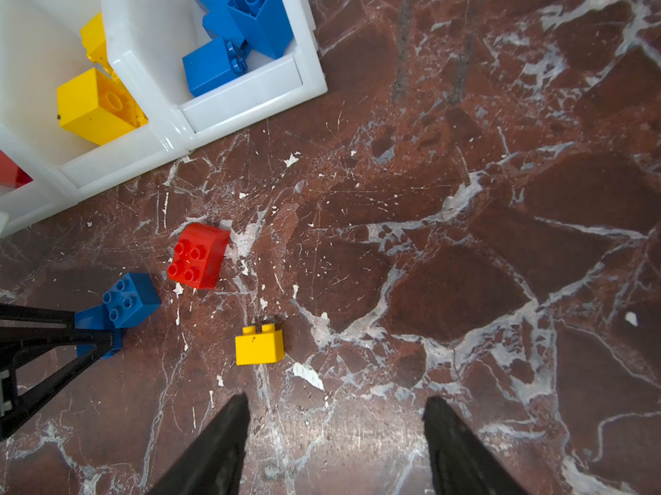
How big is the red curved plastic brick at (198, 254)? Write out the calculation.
True span ≈ 4.7 cm
Opposite edges: (189, 286), (207, 225)
Span in the image = √((207 - 189)² + (286 - 225)²) = 64 px
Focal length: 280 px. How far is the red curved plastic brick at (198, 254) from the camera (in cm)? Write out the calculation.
Distance = focal length × true span / span in the image = 280 × 4.7 / 64 = 20.6 cm
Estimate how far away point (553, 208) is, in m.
0.179
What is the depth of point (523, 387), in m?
0.171
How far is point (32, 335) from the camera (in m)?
0.184
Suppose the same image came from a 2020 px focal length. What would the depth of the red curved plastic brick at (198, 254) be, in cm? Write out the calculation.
Distance = focal length × true span / span in the image = 2020 × 4.7 / 64 = 148.3 cm
